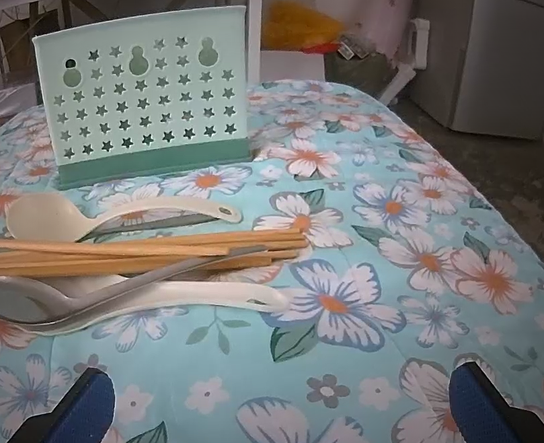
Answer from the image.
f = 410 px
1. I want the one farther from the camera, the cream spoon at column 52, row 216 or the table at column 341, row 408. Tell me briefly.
The cream spoon lies farther out.
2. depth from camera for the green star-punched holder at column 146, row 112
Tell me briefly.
Looks like 0.332 meters.
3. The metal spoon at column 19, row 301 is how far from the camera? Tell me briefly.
0.203 meters, roughly.
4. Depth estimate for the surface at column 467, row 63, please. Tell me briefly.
Close to 1.605 meters.
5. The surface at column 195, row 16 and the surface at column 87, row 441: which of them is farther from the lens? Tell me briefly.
The surface at column 195, row 16 lies farther out.
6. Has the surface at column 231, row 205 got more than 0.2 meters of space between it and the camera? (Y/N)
Y.
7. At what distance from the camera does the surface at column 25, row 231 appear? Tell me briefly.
The camera is 0.253 meters from the surface at column 25, row 231.
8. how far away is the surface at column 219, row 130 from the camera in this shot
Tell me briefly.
I'd estimate 0.354 meters.
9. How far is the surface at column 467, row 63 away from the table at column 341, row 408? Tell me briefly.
I'd say 1.848 meters.
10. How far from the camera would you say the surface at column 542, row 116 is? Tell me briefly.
Roughly 1.775 meters.
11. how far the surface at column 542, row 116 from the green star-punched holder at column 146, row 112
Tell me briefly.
Roughly 2.139 meters.
